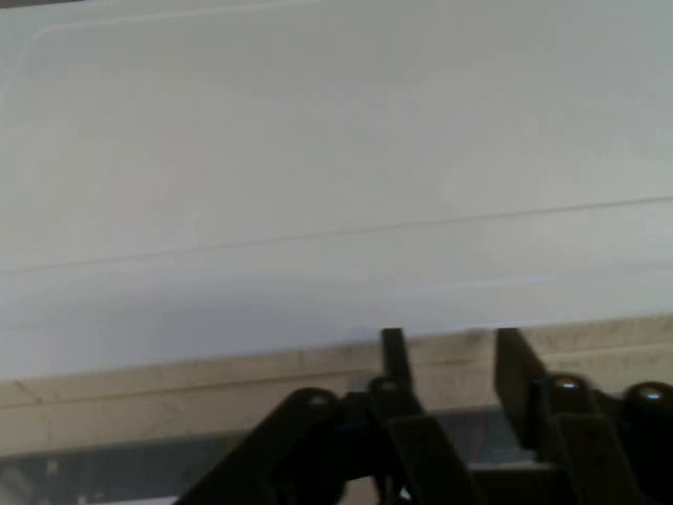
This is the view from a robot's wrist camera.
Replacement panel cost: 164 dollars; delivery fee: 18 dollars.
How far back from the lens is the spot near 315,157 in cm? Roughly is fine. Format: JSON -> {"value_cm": 27}
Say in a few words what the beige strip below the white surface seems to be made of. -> Possibly wood or stone
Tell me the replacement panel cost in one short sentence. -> The replacement panel costs 164 dollars.
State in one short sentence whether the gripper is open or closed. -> The gripper is open.
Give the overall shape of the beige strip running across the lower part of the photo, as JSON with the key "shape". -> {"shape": "long and straight"}
